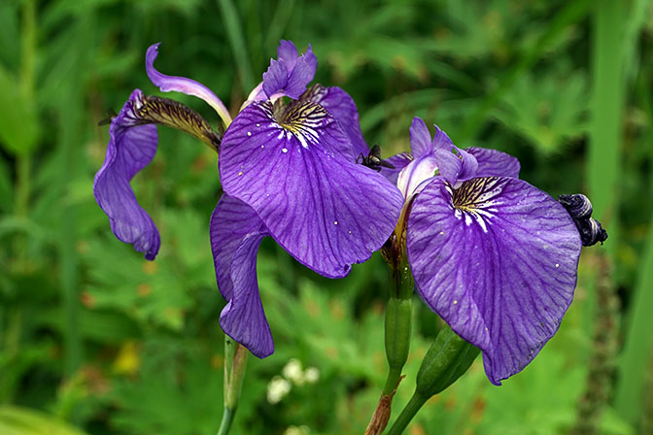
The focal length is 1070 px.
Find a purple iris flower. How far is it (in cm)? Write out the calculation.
Position in the image: (260, 181)
Endpoints: (112, 140), (395, 218)
Size in pixels = √((395 - 112)² + (218 - 140)²) = 294 px
Real size ≈ 7.5 cm
Distance from the camera = focal length · real size / size in pixels = 1070 · 7.5 / 294 = 27.3 cm
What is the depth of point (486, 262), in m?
0.26
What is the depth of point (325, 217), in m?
0.26
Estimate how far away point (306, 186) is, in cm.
26.5
